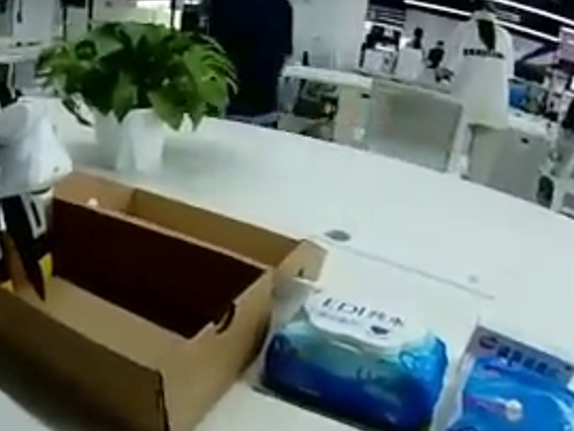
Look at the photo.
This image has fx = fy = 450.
Relative to the box at [150, 323], the potted plant at [146, 77] is, in the camera's directions, 96 mm to the left, 401 mm up and 285 mm forward.
From the camera's view, relative to the potted plant, the blue tissue pack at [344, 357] is on the right.
Pushing the potted plant to the blue tissue pack moves it, in depth from the camera, closer
Vertical direction in the photo, the potted plant to the blue tissue pack: down.
